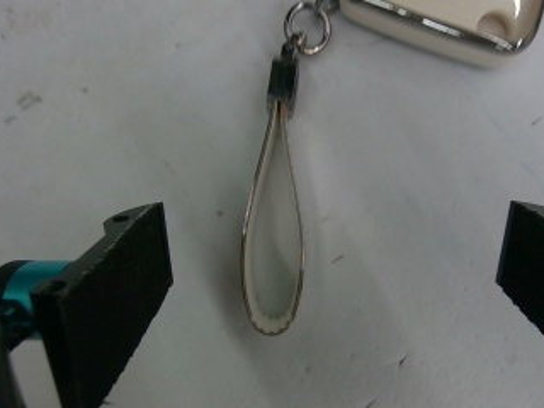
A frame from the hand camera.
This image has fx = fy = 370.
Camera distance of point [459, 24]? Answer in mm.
about 121 mm
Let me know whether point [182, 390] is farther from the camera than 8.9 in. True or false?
false
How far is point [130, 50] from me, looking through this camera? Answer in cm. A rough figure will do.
about 14 cm
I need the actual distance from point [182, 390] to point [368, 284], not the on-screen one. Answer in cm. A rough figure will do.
about 7 cm
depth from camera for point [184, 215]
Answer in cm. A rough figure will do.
about 13 cm
